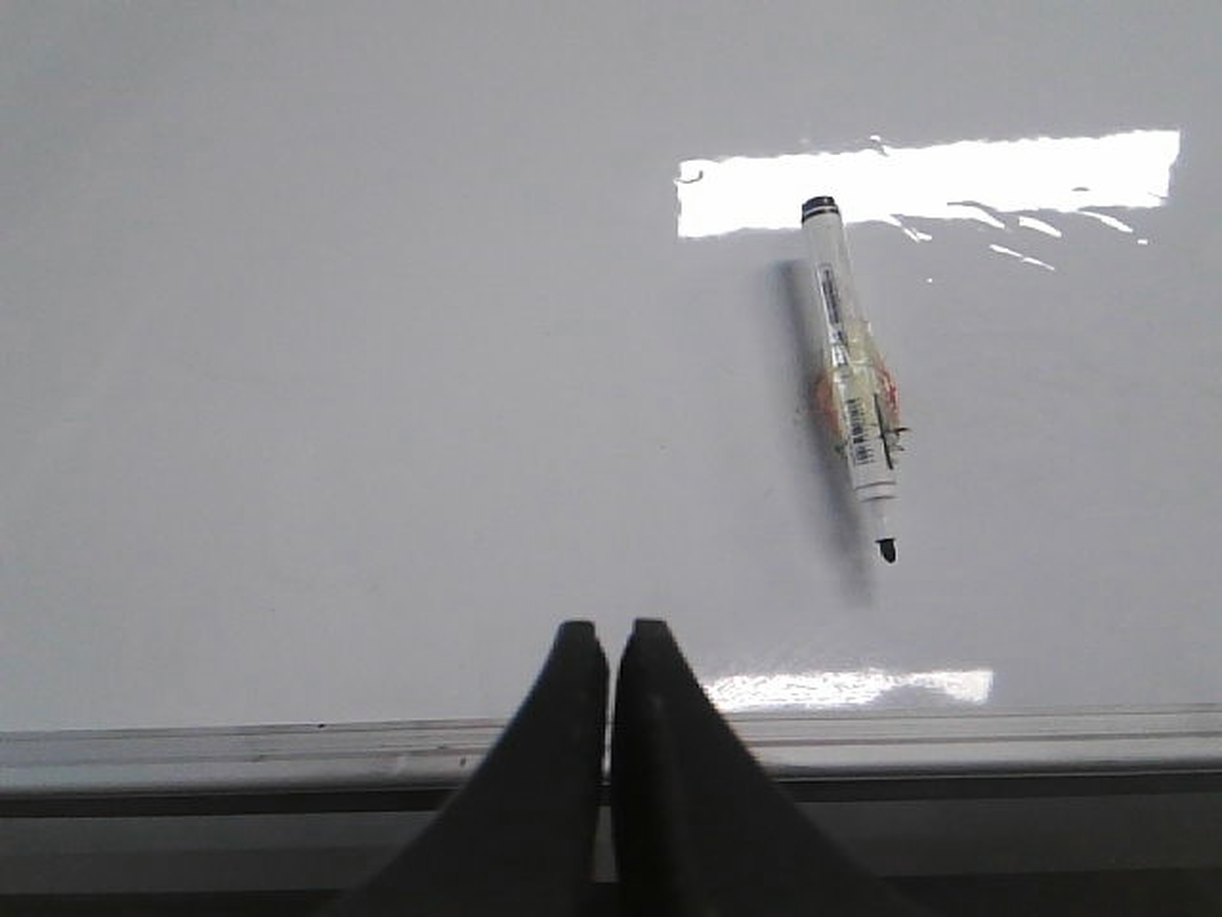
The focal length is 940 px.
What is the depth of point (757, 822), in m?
0.07
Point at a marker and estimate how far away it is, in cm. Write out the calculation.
Position in the image: (854, 390)
Opposite edges: (802, 221), (891, 503)
Size in pixels = sqrt((891 - 802)^2 + (503 - 221)^2) = 296 px
Real size ≈ 11.1 cm
Distance from the camera = focal length * real size / size in pixels = 940 * 11.1 / 296 = 35.2 cm
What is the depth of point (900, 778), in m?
0.31
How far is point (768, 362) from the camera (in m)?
0.36
